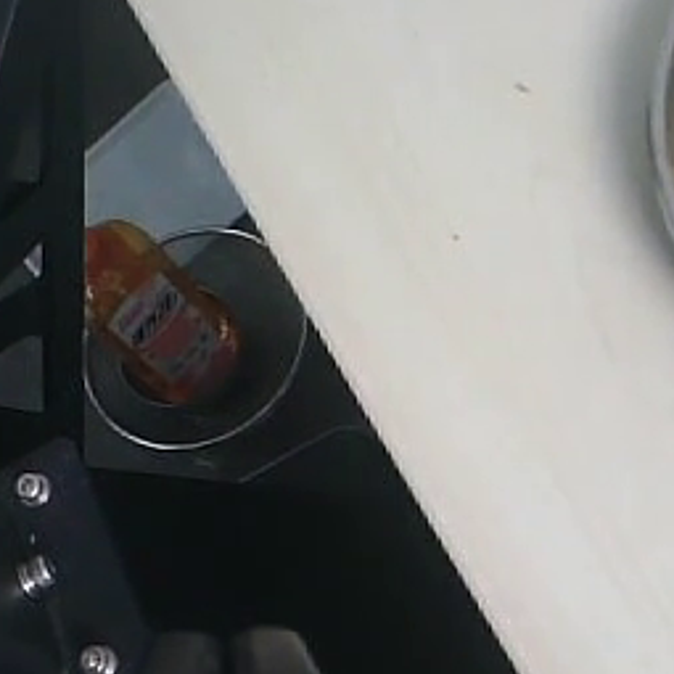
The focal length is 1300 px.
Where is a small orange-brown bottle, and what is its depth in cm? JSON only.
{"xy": [170, 329], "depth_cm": 128.6}
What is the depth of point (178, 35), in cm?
43.8
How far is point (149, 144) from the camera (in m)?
1.500
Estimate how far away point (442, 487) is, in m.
0.347
